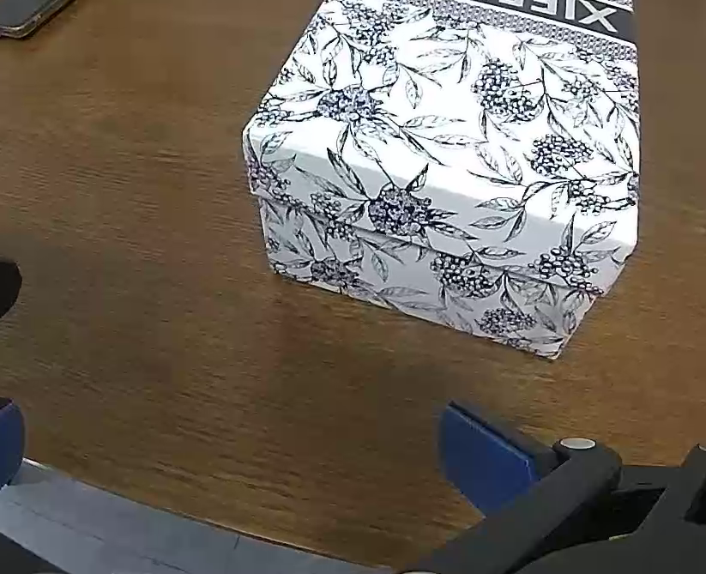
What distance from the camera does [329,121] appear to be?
0.251m

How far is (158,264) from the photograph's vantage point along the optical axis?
0.332 m

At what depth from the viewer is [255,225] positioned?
0.346m

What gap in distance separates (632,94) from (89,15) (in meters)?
0.428

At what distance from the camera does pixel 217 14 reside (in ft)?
1.506

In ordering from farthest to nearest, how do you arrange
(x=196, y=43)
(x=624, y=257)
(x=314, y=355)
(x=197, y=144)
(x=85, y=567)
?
(x=85, y=567), (x=196, y=43), (x=197, y=144), (x=314, y=355), (x=624, y=257)

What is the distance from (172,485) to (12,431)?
0.546ft

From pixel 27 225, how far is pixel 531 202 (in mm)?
285

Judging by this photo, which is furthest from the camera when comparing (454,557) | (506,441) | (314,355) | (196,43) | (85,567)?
(85,567)

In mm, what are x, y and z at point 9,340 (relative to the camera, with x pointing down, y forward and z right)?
(30, 306, -179)

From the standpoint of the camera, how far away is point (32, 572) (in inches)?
2.17

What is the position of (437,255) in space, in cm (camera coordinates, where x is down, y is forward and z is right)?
(-1.3, 26.9, 3.6)

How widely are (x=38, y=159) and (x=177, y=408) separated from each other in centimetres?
20.9

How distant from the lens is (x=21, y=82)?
16.80 inches

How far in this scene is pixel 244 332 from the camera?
1.018 ft

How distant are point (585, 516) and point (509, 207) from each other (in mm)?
166

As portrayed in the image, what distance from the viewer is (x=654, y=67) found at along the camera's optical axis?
435mm

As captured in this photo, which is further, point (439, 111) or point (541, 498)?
point (439, 111)

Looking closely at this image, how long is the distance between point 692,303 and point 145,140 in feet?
1.122

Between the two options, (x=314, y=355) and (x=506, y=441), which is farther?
(x=314, y=355)

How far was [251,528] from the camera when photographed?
256 millimetres

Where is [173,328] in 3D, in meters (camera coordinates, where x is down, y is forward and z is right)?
(0.021, 0.311, -0.088)

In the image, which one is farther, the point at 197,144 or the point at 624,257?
the point at 197,144
